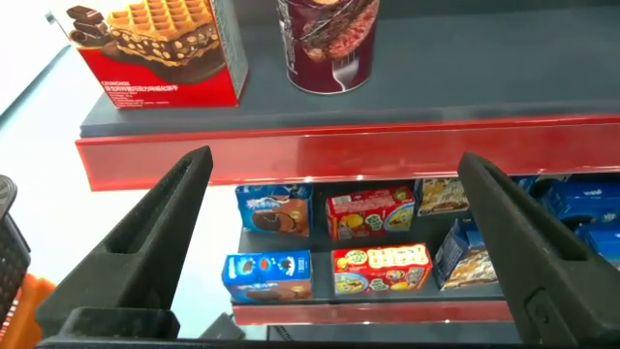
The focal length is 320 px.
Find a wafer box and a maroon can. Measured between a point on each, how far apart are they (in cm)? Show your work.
Wafer box: at (160, 48), depth ≈ 20.2 cm
Maroon can: at (327, 44), depth ≈ 21.0 cm
Difference in the image plane ≈ 10.9 cm
Depth difference = 21.0 - 20.2 = 0.8 cm
Total distance = sqrt(difference in the image plane^2 + depth difference^2) = sqrt(10.9^2 + 0.8^2) = 10.9 cm
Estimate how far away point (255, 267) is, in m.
0.50
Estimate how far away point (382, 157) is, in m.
0.23
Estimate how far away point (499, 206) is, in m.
0.10
